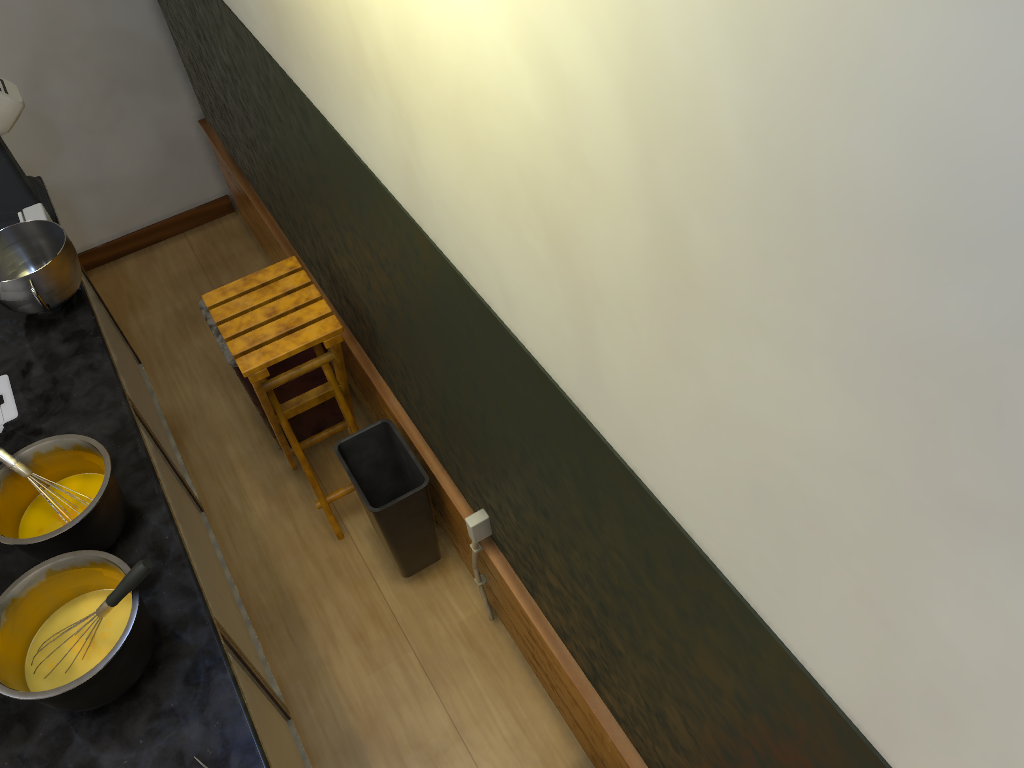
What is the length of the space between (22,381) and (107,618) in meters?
0.678

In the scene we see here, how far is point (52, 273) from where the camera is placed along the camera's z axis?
69.92 inches

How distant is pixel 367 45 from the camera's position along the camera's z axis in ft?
3.591

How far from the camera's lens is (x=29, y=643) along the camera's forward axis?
51.70 inches

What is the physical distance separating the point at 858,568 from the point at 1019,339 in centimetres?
27.1

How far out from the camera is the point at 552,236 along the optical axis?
2.798 feet

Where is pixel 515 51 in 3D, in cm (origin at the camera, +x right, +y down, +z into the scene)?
(0.3, -29.2, 74.3)

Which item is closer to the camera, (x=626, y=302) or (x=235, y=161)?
(x=626, y=302)

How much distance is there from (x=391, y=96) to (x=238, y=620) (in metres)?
1.399

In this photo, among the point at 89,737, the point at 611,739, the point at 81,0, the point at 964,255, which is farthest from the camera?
the point at 81,0

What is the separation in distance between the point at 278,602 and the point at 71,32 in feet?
6.328

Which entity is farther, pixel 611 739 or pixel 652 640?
pixel 611 739

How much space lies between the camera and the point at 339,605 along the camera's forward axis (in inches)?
88.34

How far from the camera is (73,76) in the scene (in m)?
2.791

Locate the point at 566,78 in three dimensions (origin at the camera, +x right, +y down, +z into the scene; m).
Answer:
(0.044, -0.248, 0.687)

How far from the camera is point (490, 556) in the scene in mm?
1839

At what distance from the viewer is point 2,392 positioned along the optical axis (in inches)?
68.27

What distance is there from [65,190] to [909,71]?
126.07 inches

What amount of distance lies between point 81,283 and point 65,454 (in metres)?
0.616

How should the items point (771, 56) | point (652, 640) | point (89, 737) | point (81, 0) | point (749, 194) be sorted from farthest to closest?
point (81, 0) > point (89, 737) > point (652, 640) > point (749, 194) > point (771, 56)

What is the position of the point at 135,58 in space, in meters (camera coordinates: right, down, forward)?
(-1.268, -1.097, 2.855)

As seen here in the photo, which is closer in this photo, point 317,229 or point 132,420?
point 132,420

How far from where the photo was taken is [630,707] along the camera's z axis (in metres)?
1.446
